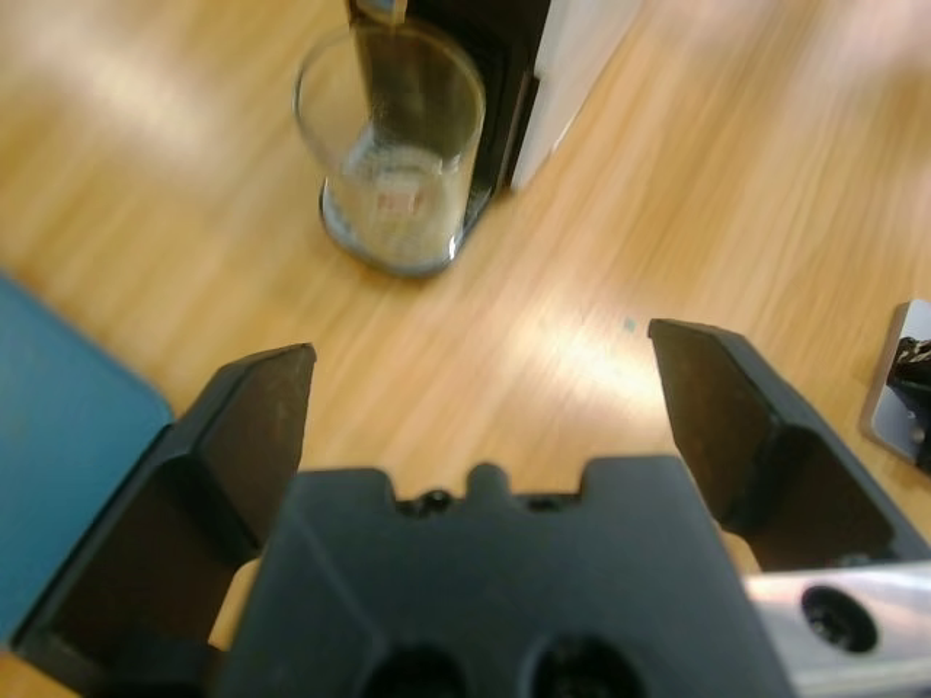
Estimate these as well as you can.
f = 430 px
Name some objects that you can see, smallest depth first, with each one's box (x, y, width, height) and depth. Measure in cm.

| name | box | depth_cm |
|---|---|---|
| silver metal plate | [745, 563, 186, 135] | 4.6 |
| blue tray | [0, 273, 172, 377] | 22.7 |
| clear glass cup | [294, 23, 190, 252] | 23.5 |
| silver metal plate | [861, 300, 70, 161] | 27.8 |

